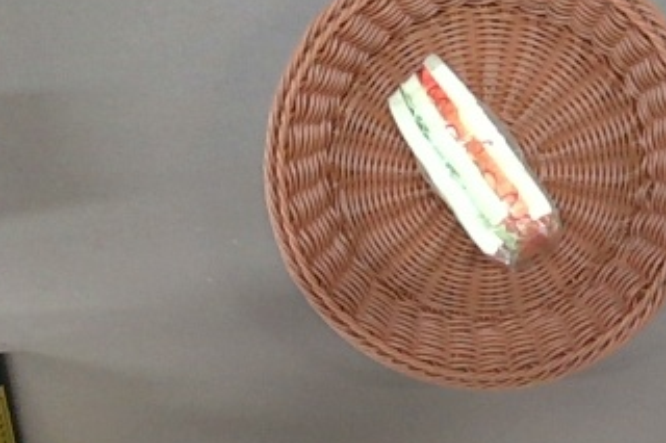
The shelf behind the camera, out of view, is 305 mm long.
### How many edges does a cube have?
Twelve edges

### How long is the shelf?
The shelf is 305 mm long.

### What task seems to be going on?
Placing or picking up a sandwich

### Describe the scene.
A round, reddish-brown wicker basket sits on a plain grey surface, with a wrapped sandwich lying inside it. The sandwich has white bread with red and green filling. A small part of a dark and yellow object shows at the bottom left corner.

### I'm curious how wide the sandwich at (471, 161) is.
5.4 cm.

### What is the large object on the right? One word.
Basket

